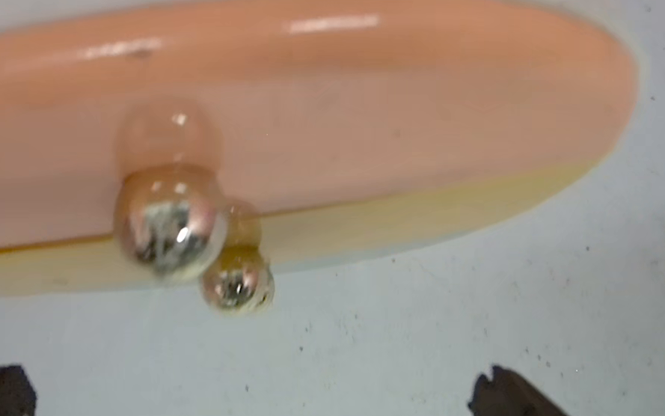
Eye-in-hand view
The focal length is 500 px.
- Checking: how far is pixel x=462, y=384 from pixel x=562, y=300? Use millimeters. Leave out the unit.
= 71
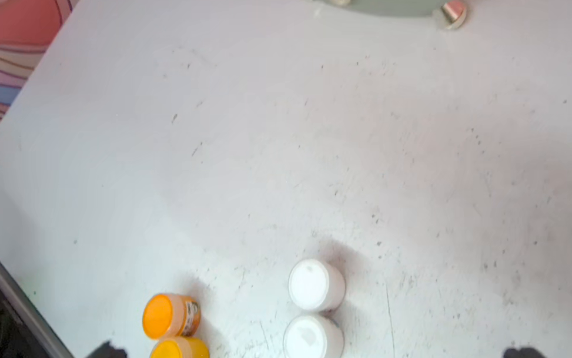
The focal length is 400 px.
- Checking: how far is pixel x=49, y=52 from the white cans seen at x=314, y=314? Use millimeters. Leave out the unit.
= 582
